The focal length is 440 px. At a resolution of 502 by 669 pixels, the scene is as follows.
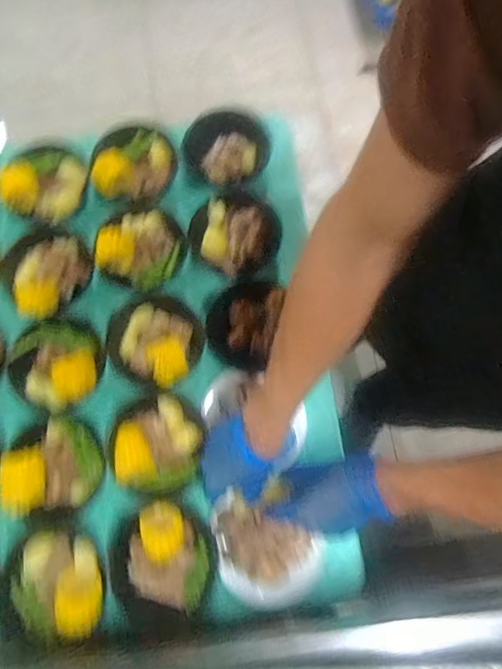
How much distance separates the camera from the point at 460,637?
0.479 metres

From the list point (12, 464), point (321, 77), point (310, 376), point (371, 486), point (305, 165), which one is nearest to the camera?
point (310, 376)

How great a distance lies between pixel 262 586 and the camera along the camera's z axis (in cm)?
56.8

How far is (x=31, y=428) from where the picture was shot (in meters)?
0.648

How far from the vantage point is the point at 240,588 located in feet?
1.856

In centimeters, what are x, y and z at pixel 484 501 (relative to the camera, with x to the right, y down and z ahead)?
(19.7, 14.1, 38.1)

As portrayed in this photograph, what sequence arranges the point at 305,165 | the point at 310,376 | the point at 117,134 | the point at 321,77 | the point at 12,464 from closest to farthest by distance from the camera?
the point at 310,376 < the point at 12,464 < the point at 117,134 < the point at 305,165 < the point at 321,77

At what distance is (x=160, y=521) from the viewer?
0.576 meters

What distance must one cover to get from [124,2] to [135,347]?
1.646 metres

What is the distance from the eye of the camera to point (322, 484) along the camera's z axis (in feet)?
1.743

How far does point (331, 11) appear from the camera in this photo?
5.394 feet

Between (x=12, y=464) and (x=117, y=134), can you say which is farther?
(x=117, y=134)

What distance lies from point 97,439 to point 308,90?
4.829ft

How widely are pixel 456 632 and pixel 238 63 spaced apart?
1814 mm

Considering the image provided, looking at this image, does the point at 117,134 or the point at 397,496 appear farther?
the point at 117,134

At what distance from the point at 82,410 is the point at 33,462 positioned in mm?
87

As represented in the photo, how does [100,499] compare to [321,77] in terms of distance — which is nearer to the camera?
[100,499]

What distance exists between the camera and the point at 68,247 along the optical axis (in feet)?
2.256

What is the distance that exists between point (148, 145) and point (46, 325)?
321 millimetres

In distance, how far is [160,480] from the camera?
0.591 meters

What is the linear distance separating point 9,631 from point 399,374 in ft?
1.834

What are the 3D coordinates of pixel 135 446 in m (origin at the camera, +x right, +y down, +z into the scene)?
(-0.154, 0.149, 0.598)

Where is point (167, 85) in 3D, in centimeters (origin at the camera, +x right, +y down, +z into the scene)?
(-31.2, -92.8, 159.8)
